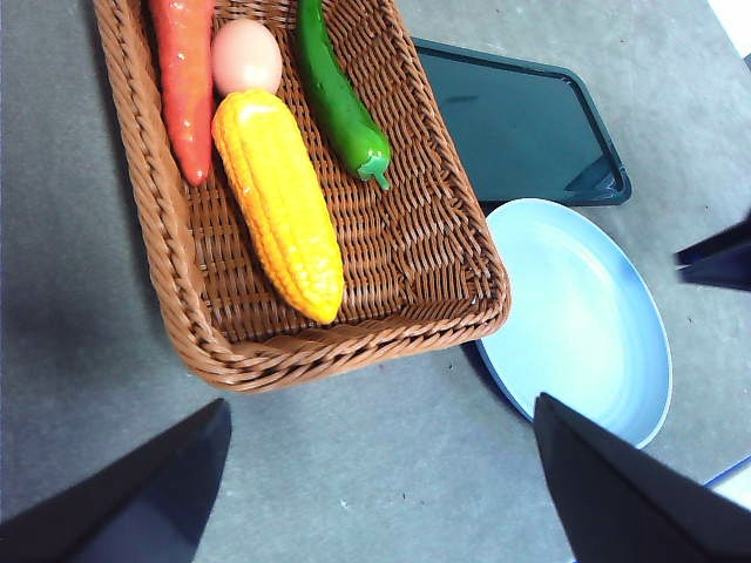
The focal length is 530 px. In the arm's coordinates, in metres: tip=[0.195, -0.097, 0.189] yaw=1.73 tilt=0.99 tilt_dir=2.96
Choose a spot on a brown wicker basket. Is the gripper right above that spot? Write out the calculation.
Brown wicker basket: pixel (351, 351)
Spot straight below the gripper: (225, 516)
Gap right in the picture ≈ 0.033 m
Gap up in the picture ≈ 0.063 m
Picture right, in the arm's axes = (cos(yaw), sin(yaw)) = (cos(1.73), sin(1.73)) = (-0.159, 0.987)
Picture up, in the arm's axes = (-sin(yaw), cos(yaw)) = (-0.987, -0.159)
Move = gap right × picture right + gap up × picture up = 0.033 × (-0.159, 0.987) + 0.063 × (-0.987, -0.159) = (-0.067, 0.023) m
Target = tip + move = (0.195, -0.097) + (-0.067, 0.023) = (0.128, -0.074) m
Distance to move = √((-0.067)² + 0.023²) = 0.071 m
Lined up (within 0.02 m)? 0.071 ≥ 0.02, so no
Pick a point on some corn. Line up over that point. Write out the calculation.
Corn: pixel (278, 201)
Spot straight below the gripper: (225, 516)
Gap right in the picture ≈ -0.007 m (measured in the arm's xy plane; from this camera angle, the point appears right of the landing spot)
Gap up in the picture ≈ 0.144 m
Picture right, in the arm's axes = (cos(yaw), sin(yaw)) = (cos(1.73), sin(1.73)) = (-0.159, 0.987)
Picture up, in the arm's axes = (-sin(yaw), cos(yaw)) = (-0.987, -0.159)
Move = gap right × picture right + gap up × picture up = -0.007 × (-0.159, 0.987) + 0.144 × (-0.987, -0.159) = (-0.141, -0.030) m
Target = tip + move = (0.195, -0.097) + (-0.141, -0.030) = (0.054, -0.127) m
Distance to move = √((-0.141)² + (-0.030)²) = 0.144 m
Lined up to begin with (within 0.02 m)? 0.144 ≥ 0.02, so no
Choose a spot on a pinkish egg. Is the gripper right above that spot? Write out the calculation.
Pinkish egg: pixel (245, 56)
Spot straight below the gripper: (225, 516)
Gap right in the picture ≈ -0.038 m (measured in the arm's xy plane; from this camera angle, the point appears right of the landing spot)
Gap up in the picture ≈ 0.244 m
Picture right, in the arm's axes = (cos(yaw), sin(yaw)) = (cos(1.73), sin(1.73)) = (-0.159, 0.987)
Picture up, in the arm's axes = (-sin(yaw), cos(yaw)) = (-0.987, -0.159)
Move = gap right × picture right + gap up × picture up = -0.038 × (-0.159, 0.987) + 0.244 × (-0.987, -0.159) = (-0.235, -0.076) m
Target = tip + move = (0.195, -0.097) + (-0.235, -0.076) = (-0.040, -0.173) m
Distance to move = √((-0.235)² + (-0.076)²) = 0.247 m
Lined up (within 0.02 m)? 0.247 ≥ 0.02, so no
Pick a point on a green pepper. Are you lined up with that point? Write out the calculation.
Green pepper: pixel (333, 101)
Spot straight below the gripper: (225, 516)
Gap right in the picture ≈ 0.023 m
Gap up in the picture ≈ 0.251 m
Picture right, in the arm's axes = (cos(yaw), sin(yaw)) = (cos(1.73), sin(1.73)) = (-0.159, 0.987)
Picture up, in the arm's axes = (-sin(yaw), cos(yaw)) = (-0.987, -0.159)
Move = gap right × picture right + gap up × picture up = 0.023 × (-0.159, 0.987) + 0.251 × (-0.987, -0.159) = (-0.251, -0.017) m
Target = tip + move = (0.195, -0.097) + (-0.251, -0.017) = (-0.056, -0.114) m
Distance to move = √((-0.251)² + (-0.017)²) = 0.252 m
Lined up (within 0.02 m)? 0.252 ≥ 0.02, so no
